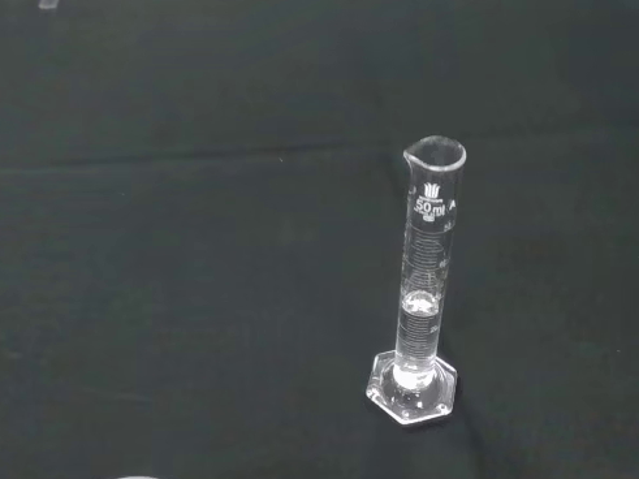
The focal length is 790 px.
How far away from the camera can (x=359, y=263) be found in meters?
0.621

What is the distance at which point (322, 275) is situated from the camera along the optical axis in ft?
2.007

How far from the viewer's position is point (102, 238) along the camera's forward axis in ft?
2.114

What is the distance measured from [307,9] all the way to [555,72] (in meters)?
0.292

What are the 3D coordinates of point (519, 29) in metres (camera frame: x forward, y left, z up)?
(0.884, -0.223, 0.234)

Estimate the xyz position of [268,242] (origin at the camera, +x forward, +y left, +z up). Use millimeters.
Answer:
(638, 41, -3)

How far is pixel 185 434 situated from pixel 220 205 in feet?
0.731

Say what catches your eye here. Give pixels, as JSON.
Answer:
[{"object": "clear glass graduated cylinder", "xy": [423, 287]}]

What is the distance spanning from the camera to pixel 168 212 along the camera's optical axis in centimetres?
66.7

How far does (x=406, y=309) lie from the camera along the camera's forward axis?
0.471 metres

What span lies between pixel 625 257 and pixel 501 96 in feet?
0.765

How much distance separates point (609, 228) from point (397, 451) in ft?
0.909

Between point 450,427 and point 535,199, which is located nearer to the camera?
point 450,427

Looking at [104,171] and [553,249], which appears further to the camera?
[104,171]

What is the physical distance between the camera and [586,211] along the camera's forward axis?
665 millimetres

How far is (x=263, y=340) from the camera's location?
0.566 metres

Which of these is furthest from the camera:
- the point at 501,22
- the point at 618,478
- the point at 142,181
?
the point at 501,22

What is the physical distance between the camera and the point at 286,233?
2.123ft
